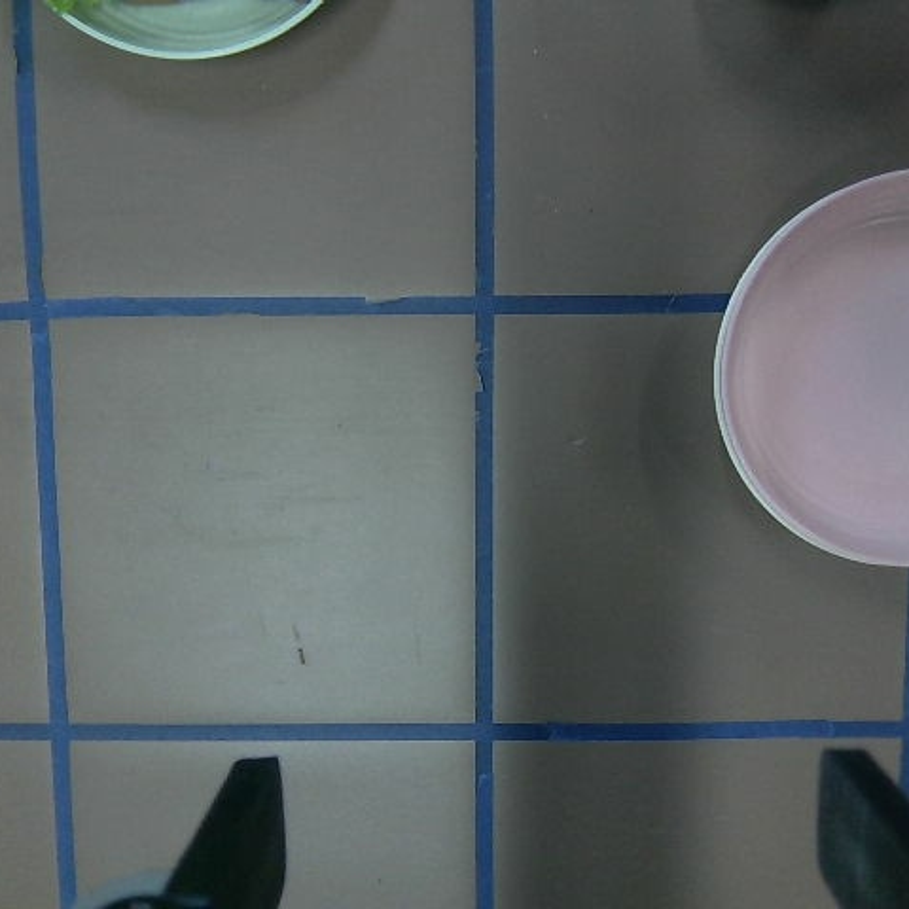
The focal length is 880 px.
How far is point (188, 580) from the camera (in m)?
0.492
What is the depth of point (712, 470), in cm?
48.3
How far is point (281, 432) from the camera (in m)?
0.482
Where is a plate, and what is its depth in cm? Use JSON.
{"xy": [898, 358], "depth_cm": 47.0}
